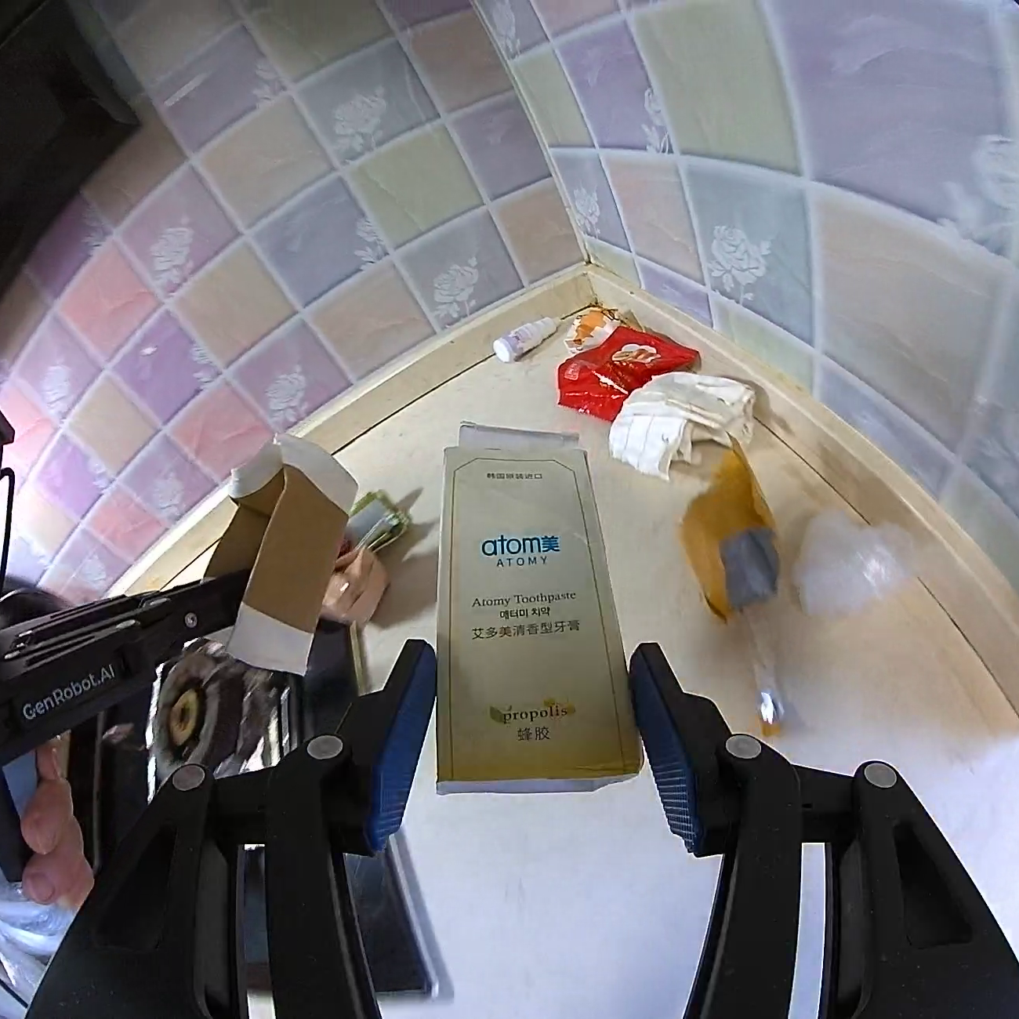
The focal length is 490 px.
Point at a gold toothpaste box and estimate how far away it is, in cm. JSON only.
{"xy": [531, 604], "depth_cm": 11.8}
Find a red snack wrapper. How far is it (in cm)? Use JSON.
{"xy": [617, 369], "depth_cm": 33.5}
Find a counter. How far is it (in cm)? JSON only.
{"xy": [589, 879], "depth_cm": 18.6}
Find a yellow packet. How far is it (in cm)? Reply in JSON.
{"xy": [734, 542], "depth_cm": 20.2}
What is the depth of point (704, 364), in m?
0.329
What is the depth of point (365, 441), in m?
0.464
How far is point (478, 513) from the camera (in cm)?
13.8
